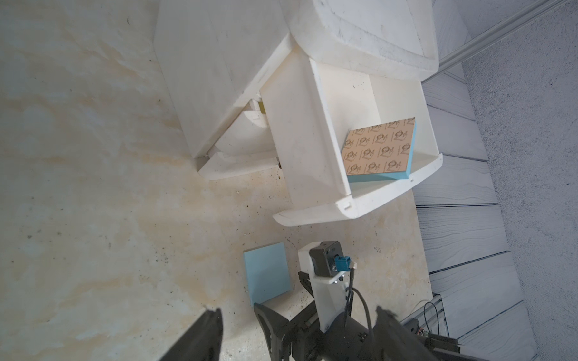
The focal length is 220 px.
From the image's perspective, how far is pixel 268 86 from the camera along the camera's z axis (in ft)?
0.64

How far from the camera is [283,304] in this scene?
0.34 m

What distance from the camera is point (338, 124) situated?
0.28 m

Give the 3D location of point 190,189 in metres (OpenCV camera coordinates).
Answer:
(-0.137, 0.013, 0.302)

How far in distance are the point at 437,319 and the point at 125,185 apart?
2.795 feet

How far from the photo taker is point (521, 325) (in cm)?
57.3

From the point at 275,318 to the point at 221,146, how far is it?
0.20 m

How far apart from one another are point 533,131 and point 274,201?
2.435 feet

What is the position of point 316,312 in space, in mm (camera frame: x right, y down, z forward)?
(33, 150, 252)

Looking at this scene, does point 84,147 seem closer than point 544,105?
Yes

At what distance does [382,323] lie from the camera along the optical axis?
8.0 centimetres

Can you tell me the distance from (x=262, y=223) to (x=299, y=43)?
10.45 inches

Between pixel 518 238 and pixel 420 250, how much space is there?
24.5 cm

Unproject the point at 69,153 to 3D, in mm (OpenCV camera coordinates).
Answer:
(-236, -27, 235)

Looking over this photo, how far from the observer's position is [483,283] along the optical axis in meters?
0.64

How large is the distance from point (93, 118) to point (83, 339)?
8.67 inches

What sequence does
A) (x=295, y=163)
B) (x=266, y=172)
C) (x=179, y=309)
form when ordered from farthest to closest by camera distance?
(x=266, y=172) → (x=179, y=309) → (x=295, y=163)

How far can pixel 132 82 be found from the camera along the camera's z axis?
29.1cm

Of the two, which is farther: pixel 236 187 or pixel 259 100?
pixel 236 187

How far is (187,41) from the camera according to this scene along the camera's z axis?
24.6 cm

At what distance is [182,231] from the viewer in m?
0.28

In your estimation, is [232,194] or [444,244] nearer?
[232,194]

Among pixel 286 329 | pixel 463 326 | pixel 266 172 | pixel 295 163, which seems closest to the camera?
pixel 295 163
